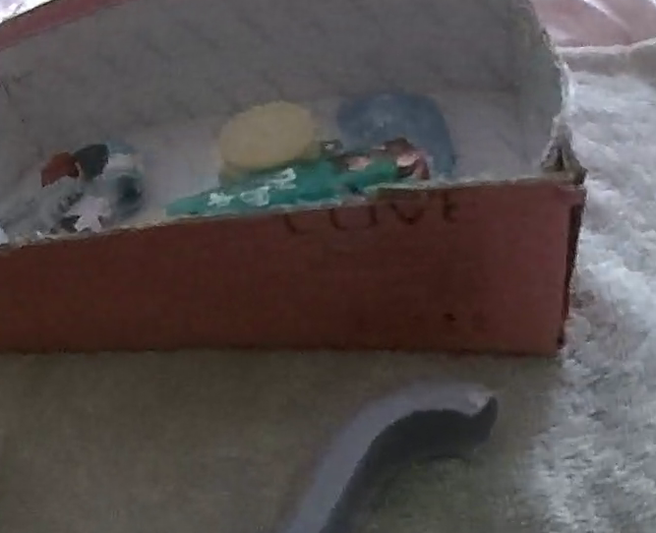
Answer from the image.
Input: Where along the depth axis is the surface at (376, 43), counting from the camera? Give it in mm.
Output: The camera is 265 millimeters from the surface at (376, 43).
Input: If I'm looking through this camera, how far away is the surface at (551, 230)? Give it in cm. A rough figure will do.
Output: Roughly 13 centimeters from the viewpoint.
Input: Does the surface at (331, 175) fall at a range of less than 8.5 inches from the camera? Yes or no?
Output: Yes
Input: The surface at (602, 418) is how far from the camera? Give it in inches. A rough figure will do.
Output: Roughly 5 inches from the viewpoint.
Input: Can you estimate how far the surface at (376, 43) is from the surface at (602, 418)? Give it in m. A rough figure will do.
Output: roughly 0.20 meters
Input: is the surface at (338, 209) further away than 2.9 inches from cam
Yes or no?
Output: Yes
